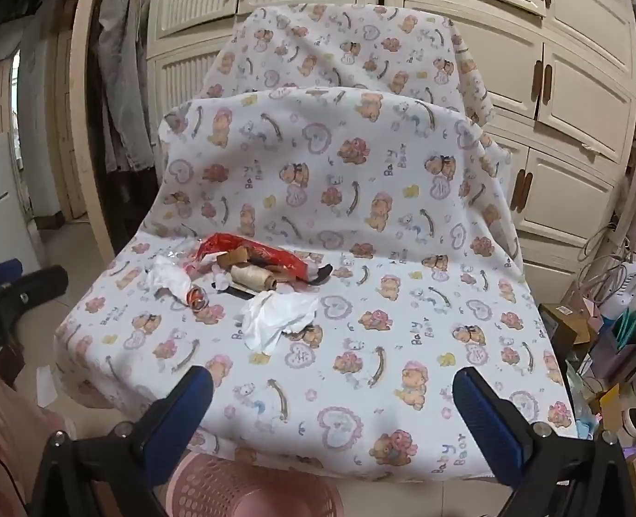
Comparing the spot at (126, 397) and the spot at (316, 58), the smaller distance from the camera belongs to the spot at (126, 397).
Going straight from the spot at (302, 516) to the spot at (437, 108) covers 680 millimeters.
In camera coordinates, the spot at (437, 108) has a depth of 259 millimeters.
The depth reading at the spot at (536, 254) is 633 millimeters.
